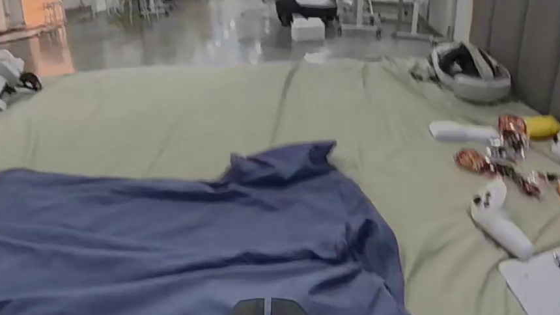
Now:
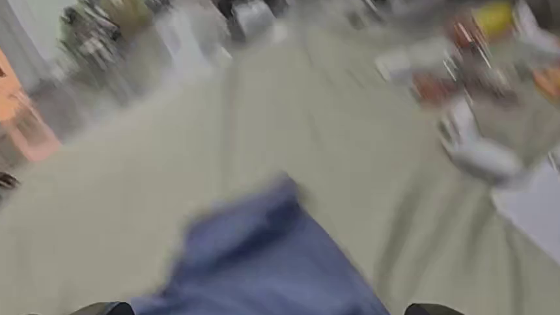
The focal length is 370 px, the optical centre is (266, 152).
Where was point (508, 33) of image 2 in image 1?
[548, 145]
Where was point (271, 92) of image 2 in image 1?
[328, 108]
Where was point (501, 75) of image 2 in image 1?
[532, 174]
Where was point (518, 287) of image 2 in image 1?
out of view
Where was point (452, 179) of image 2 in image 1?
[474, 240]
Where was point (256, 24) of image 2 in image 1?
[306, 38]
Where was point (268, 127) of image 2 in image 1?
[320, 136]
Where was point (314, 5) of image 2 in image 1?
[363, 41]
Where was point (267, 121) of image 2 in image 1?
[319, 131]
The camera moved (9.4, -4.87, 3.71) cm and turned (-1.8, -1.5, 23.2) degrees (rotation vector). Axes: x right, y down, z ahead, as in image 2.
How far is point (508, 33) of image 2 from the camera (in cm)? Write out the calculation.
Match in image 1: (548, 145)
Lens distortion: too large to triangulate
Estimated depth ≈ 58.6 cm
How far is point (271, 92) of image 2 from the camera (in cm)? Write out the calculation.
Match in image 1: (328, 108)
Lens distortion: small
With the camera's turn undone = (328, 108) rotated by (1.8, 1.5, -23.2) degrees = (313, 73)
Parallax in x = 313 − 271 = 42 px
Pixels from centre = 313 − 266 = 47 px
Depth = (focal length × move right − pixels from centre × move ahead) / parallax = (370 × 9.4 − 47 × 3.71) / 42 = (3478 − 174.37) / 42 = 3303.63 / 42 = 78.7 cm
